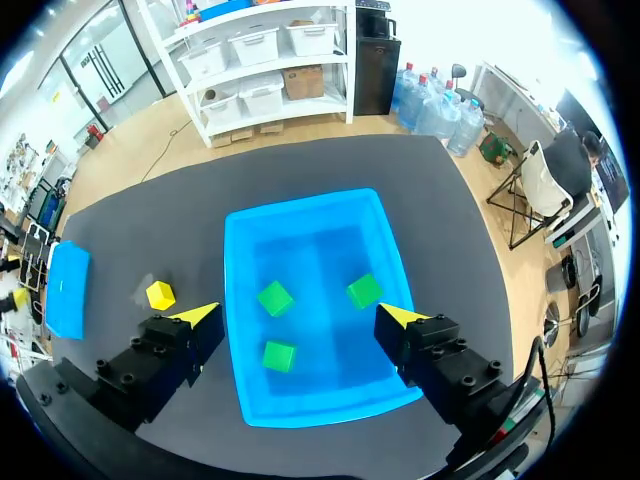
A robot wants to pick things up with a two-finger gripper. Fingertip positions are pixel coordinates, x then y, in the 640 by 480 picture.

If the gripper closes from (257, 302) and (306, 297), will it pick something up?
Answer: No

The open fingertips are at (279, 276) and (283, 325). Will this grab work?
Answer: Yes

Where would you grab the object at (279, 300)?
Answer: [[270, 281], [289, 320]]

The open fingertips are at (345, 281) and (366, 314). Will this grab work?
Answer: Yes

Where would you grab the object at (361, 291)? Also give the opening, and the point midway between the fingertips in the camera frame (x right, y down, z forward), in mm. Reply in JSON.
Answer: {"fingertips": [[349, 278], [368, 314]], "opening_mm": 49, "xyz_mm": [59, 72, 232]}

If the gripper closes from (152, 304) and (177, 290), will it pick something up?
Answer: Yes

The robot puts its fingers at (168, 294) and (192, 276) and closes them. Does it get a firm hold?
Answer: No

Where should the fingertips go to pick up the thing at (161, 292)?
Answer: [[159, 312], [170, 281]]

